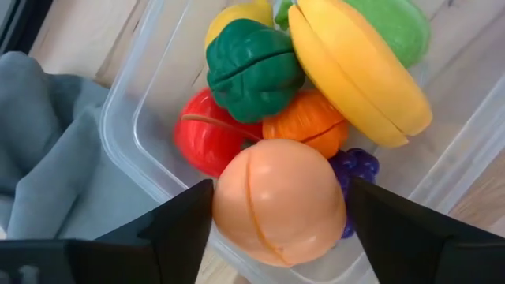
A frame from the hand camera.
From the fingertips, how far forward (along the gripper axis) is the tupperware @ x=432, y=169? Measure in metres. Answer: 0.043 m
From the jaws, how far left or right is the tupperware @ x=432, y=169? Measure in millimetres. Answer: 97 mm to the right
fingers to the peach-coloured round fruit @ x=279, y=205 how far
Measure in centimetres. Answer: 2.2 cm
